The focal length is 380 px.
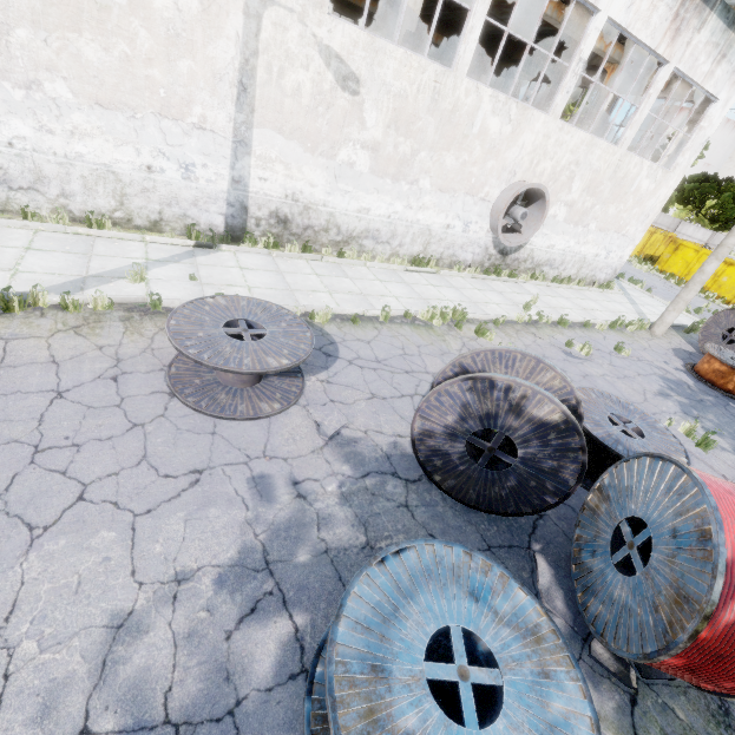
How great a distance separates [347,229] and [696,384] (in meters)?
11.9

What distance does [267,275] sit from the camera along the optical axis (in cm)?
945

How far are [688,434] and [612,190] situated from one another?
11.4m

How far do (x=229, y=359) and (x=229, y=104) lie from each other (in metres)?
7.08

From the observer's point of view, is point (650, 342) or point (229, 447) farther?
point (650, 342)

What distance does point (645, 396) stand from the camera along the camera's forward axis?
984 centimetres

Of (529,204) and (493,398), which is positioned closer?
(493,398)

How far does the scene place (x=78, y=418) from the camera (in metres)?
4.68

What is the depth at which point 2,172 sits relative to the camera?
7873 mm

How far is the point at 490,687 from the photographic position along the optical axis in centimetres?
296

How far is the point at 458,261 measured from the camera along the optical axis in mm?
14345

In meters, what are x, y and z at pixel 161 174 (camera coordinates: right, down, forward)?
(-4.87, -4.56, 8.96)

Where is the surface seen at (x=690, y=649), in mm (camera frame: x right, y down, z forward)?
(2721, 2374, 3145)

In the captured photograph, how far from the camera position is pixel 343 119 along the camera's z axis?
32.2 feet

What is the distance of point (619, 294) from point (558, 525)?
18.0m

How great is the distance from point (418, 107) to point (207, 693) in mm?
12484

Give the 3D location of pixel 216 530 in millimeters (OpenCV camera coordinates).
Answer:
(-1610, 1738, 4032)

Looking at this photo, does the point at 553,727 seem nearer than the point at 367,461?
Yes

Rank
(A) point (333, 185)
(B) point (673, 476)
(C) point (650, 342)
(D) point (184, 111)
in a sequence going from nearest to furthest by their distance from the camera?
(B) point (673, 476) → (D) point (184, 111) → (A) point (333, 185) → (C) point (650, 342)

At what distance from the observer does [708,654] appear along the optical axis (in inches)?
123

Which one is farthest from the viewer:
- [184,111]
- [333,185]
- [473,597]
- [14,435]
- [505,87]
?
[505,87]

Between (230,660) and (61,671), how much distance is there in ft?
3.97

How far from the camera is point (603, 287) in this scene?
59.7 feet
